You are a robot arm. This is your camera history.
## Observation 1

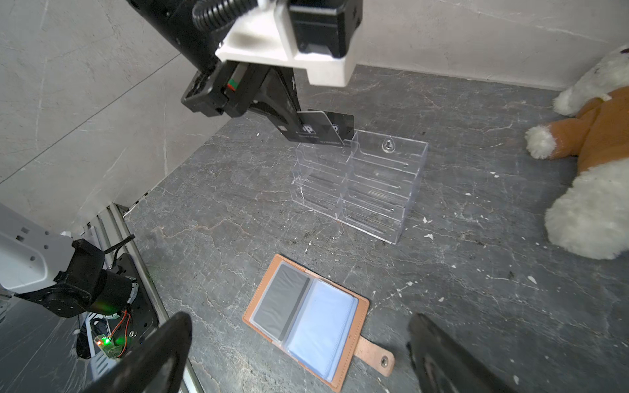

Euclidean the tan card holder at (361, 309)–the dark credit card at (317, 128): 22.4 cm
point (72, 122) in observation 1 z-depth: 47.7 cm
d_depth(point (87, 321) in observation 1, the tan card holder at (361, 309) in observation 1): 9.5 cm
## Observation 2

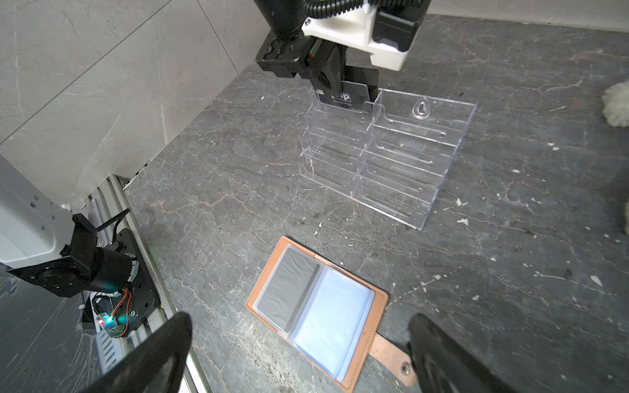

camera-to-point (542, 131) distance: 30.4 cm
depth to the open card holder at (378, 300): 26.3 cm
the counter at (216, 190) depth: 42.3 cm
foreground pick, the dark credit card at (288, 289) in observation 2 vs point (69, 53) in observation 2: The dark credit card at (288, 289) in observation 2
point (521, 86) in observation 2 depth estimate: 34.0 cm
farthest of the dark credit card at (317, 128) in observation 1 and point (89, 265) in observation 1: Point (89, 265) in observation 1
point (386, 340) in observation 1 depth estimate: 27.8 cm
